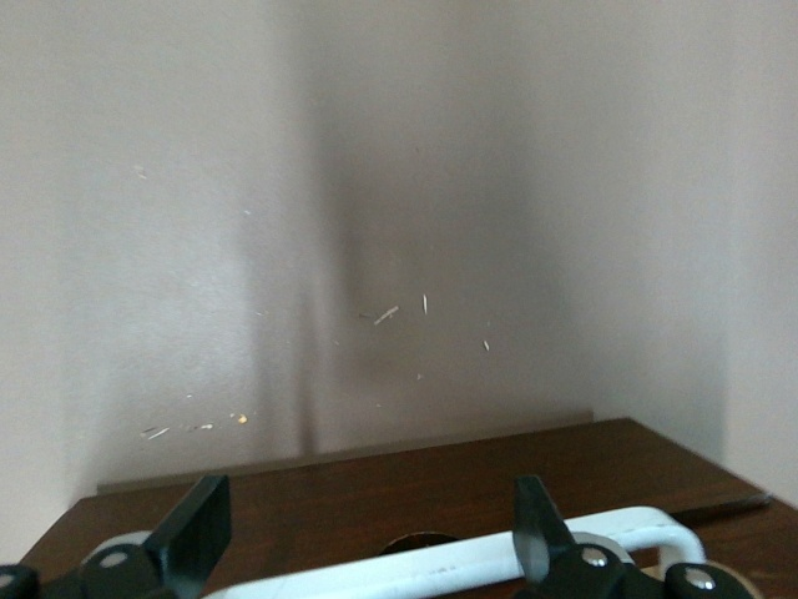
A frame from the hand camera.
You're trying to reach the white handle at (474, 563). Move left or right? right
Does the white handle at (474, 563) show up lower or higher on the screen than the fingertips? lower
